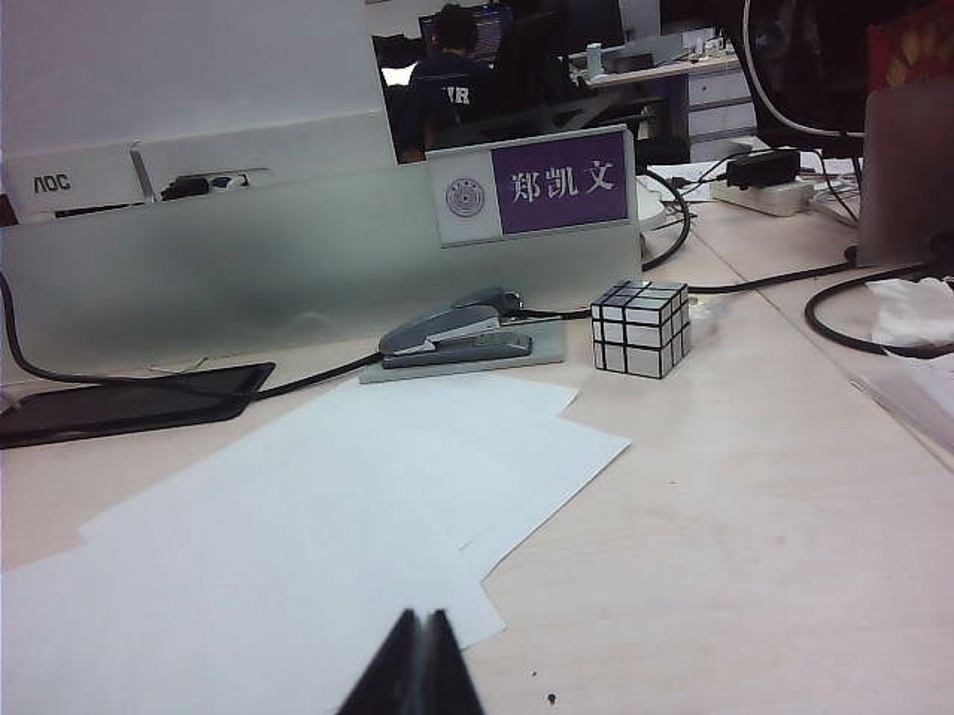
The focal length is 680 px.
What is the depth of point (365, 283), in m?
0.683
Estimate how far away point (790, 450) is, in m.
0.411
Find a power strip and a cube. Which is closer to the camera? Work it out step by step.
Power strip: pixel (783, 200), depth ~ 86.2 cm
Cube: pixel (641, 316), depth ~ 51.0 cm
Comparison: 51.0 < 86.2
Closer to the camera: cube
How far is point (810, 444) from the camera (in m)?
0.413
